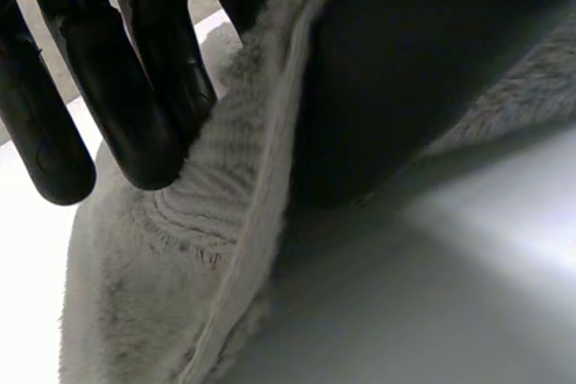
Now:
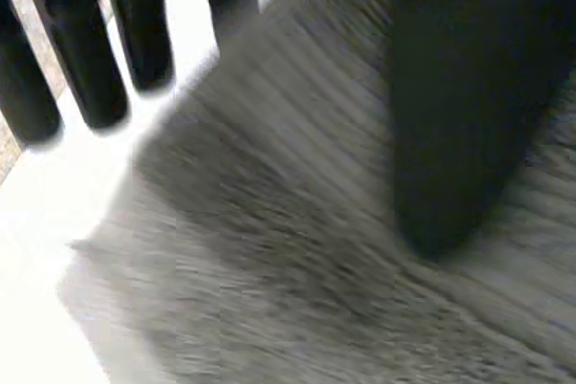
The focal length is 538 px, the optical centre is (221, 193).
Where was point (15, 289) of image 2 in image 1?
out of view
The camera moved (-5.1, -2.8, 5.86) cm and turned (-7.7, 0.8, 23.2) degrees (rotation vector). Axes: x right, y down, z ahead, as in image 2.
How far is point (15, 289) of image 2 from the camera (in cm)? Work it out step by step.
In image 1: out of view, so can't triangulate
Estimated depth: about 36.3 cm
